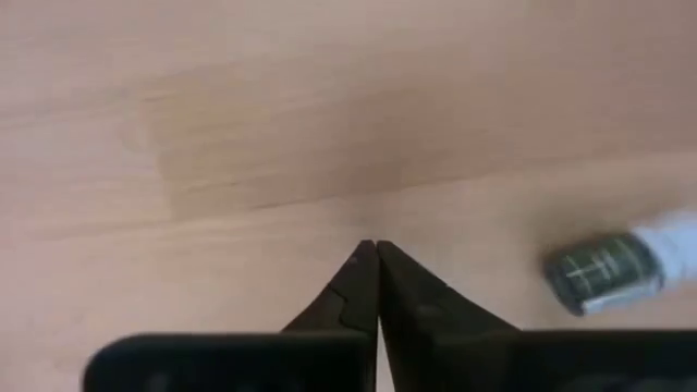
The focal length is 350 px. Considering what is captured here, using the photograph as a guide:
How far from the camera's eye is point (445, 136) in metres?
0.111

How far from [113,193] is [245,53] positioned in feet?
0.227

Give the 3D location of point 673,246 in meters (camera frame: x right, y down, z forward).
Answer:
(0.098, 0.016, 0.105)

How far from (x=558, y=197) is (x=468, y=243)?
0.030 metres

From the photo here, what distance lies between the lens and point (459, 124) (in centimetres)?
11.0

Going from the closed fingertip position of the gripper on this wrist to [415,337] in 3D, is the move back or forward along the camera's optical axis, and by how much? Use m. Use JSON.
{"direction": "back", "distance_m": 0.043}

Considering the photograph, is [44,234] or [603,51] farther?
[44,234]

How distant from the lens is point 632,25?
0.329 feet

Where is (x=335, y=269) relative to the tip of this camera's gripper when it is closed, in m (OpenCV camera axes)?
(-0.014, 0.008, 0.014)

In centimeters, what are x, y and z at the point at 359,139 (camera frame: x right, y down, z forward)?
(0.4, -1.8, 11.4)

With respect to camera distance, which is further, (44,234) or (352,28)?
(44,234)

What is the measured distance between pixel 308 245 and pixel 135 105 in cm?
7.5

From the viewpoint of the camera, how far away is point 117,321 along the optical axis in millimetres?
136

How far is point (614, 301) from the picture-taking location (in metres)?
0.106

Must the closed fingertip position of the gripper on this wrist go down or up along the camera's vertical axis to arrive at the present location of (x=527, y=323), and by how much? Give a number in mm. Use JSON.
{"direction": "down", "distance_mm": 25}

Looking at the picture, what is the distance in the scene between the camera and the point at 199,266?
5.04 inches

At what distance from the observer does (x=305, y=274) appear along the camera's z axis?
125 mm

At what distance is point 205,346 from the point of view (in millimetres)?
34

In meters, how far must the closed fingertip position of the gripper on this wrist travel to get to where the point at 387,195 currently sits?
0.020

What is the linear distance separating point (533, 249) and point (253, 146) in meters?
0.097

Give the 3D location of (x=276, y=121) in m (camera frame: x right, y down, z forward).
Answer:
(-0.023, -0.024, 0.115)

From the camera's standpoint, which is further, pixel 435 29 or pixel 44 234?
pixel 44 234

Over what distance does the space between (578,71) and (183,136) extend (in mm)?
126

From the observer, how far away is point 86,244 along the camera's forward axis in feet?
0.428

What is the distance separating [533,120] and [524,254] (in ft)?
0.139
